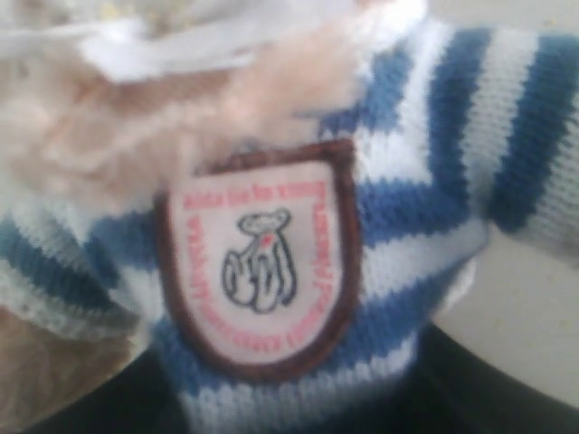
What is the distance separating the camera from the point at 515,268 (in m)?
0.16

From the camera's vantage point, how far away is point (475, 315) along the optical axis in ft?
0.54

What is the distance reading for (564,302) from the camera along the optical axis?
0.16m

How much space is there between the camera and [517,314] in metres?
0.16

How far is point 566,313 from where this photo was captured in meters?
0.16

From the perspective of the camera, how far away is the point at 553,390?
16.6 cm

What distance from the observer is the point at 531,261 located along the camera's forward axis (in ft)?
0.53

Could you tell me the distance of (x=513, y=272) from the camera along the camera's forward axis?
6.36 inches
